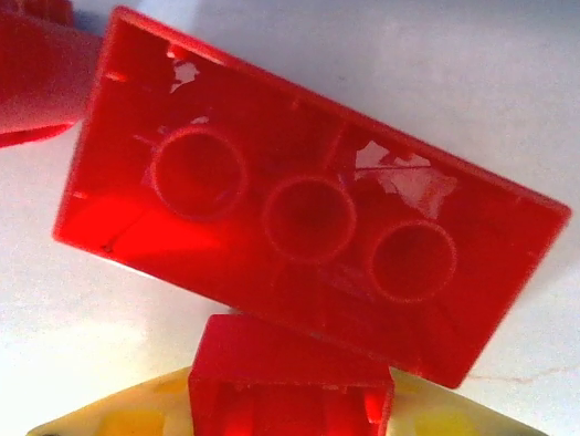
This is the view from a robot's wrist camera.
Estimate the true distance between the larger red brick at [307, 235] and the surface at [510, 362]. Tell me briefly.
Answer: Looks like 0.061 m.
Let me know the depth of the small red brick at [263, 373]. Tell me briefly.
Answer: 0.067 m.
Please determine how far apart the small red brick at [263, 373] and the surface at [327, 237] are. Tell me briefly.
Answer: Around 0.024 m.
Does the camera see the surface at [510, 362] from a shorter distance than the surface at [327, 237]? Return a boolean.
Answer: False
